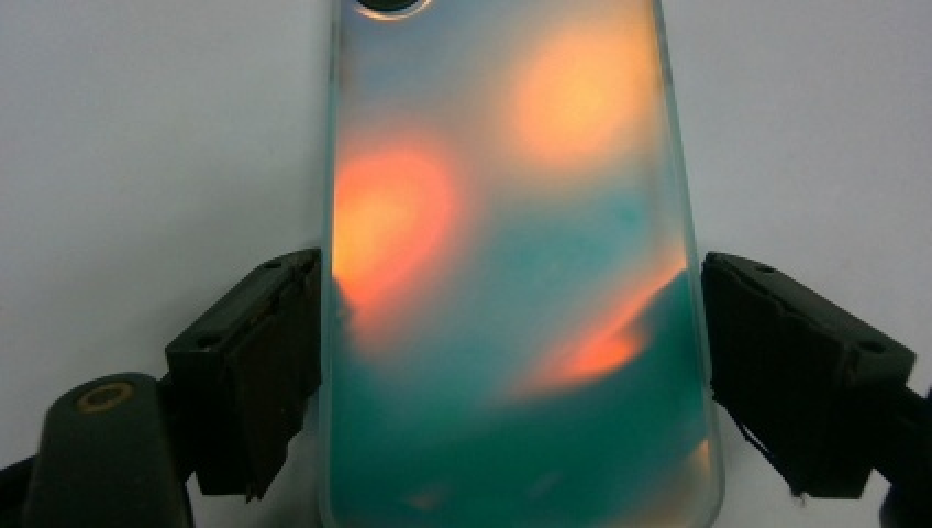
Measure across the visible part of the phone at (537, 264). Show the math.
Physical size ≈ 6.8 cm
Edge pixels: (328, 264), (695, 264)
Size in pixels = 695 − 328 = 367 px
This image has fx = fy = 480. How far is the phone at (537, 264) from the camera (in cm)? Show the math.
Distance = focal length × physical size ÷ size in pixels = 480 × 6.8 ÷ 367 = 8.9 cm
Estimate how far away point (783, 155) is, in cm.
10.7
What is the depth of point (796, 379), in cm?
6.5
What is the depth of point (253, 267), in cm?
10.1
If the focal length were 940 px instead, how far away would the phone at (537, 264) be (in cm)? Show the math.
Distance = focal length × physical size ÷ size in pixels = 940 × 6.8 ÷ 367 = 17.4 cm
